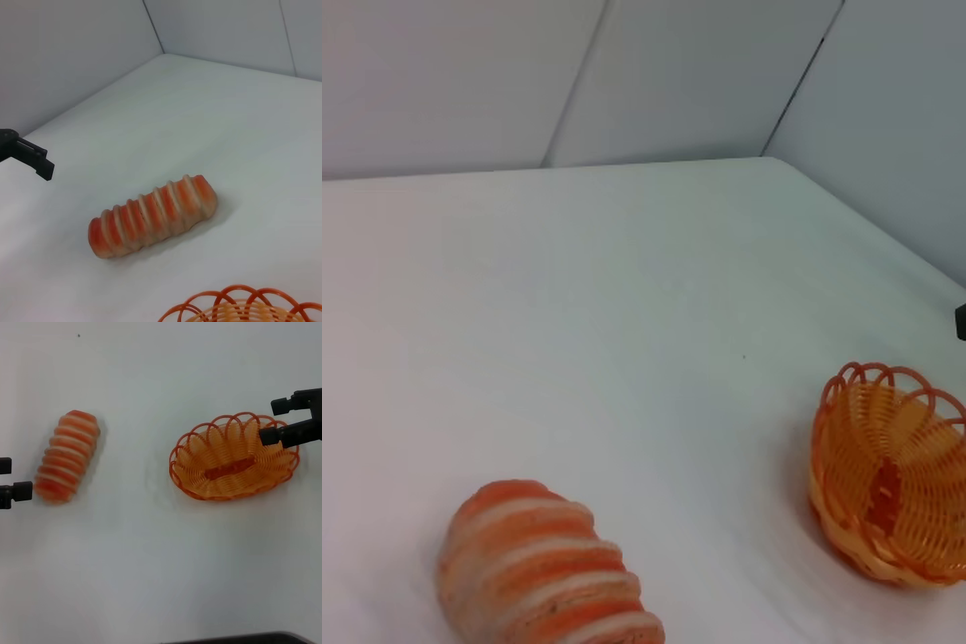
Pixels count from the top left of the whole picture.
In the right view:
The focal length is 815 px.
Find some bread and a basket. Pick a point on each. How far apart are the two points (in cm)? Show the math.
Bread: pixel (544, 569), depth: about 27.7 cm
Basket: pixel (953, 483), depth: about 49.2 cm
Offset in the image plane: about 19.4 cm
Depth offset = 49.2 - 27.7 = 21.5 cm
Total distance = sqrt(offset in the image plane^2 + depth offset^2) = sqrt(19.4^2 + 21.5^2) = 29.0 cm
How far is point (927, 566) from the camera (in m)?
0.41
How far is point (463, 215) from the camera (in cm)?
50.8
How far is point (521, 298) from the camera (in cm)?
46.7
